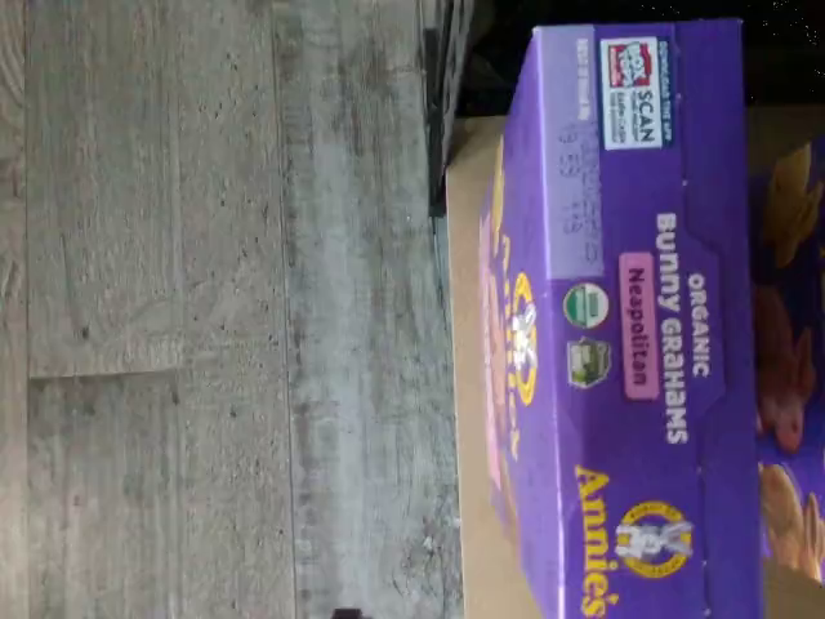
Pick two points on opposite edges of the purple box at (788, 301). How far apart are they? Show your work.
Physical size ≈ 13.5 cm
Edges: (788, 155), (788, 566)
Size in pixels = 566 - 155 = 411 px
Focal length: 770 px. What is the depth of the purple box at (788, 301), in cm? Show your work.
Distance from the camera = focal length · physical size / size in pixels = 770 · 13.5 / 411 = 25.3 cm
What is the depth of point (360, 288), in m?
0.443
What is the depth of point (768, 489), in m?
0.268
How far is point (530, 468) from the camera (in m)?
0.198
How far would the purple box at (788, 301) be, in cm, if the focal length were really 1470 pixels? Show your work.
Distance from the camera = focal length · physical size / size in pixels = 1470 · 13.5 / 411 = 48.3 cm
